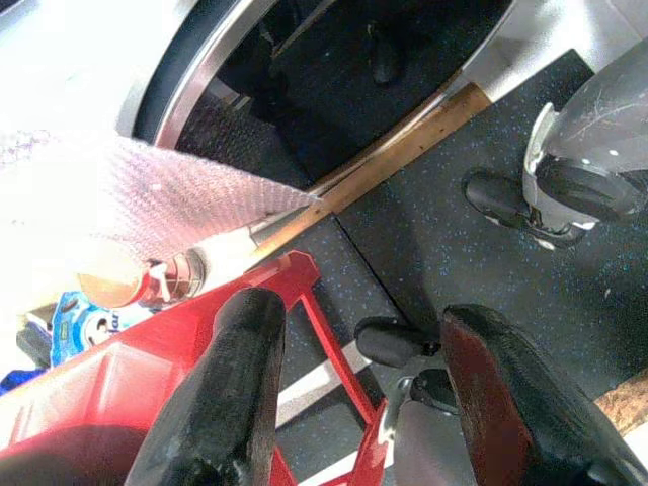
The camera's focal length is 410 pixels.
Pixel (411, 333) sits 63.8 cm from the camera.
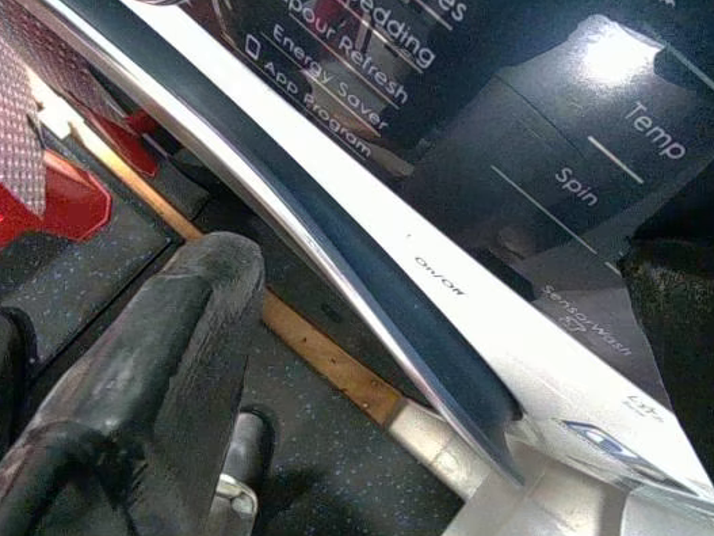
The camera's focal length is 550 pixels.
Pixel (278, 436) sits 64.5 cm from the camera.
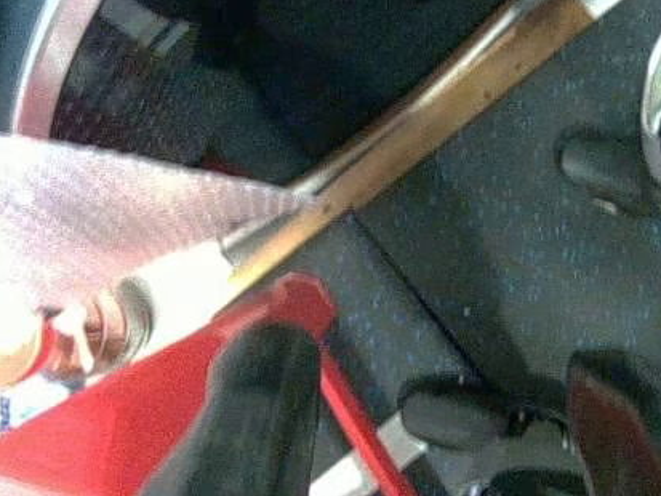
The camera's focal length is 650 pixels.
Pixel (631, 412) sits 7.6 cm from the camera.
